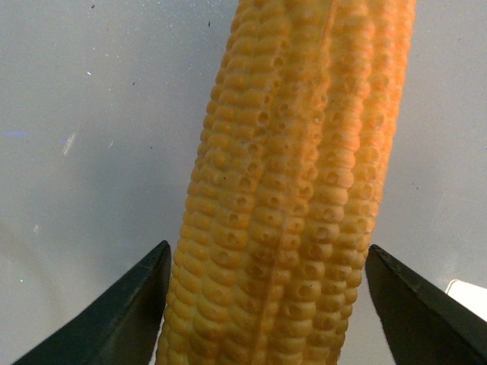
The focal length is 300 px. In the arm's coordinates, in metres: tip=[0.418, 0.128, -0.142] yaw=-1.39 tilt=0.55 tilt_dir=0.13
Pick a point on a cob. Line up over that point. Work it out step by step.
Cob: at (289, 190)
Spot straight below the gripper: (267, 253)
Gap right in the image ~ 0.001 m
Gap up in the image ~ 0.021 m
Image right, in the arm's axes = (cos(yaw), sin(yaw)) = (cos(-1.39), sin(-1.39)) = (0.180, -0.984)
Image up, in the arm's axes = (-sin(yaw), cos(yaw)) = (0.984, 0.180)
Move = gap right * image right + gap up * image up = 0.001 * (0.180, -0.984) + 0.021 * (0.984, 0.180) = (0.021, 0.003) m
New position = tip + move = (0.418, 0.128) + (0.021, 0.003) = (0.439, 0.131) m
Length of the move = sqrt(0.021**2 + 0.003**2) = 0.021 m
Lined up before the move (within 0.02 m)? 0.021 >= 0.02, so no
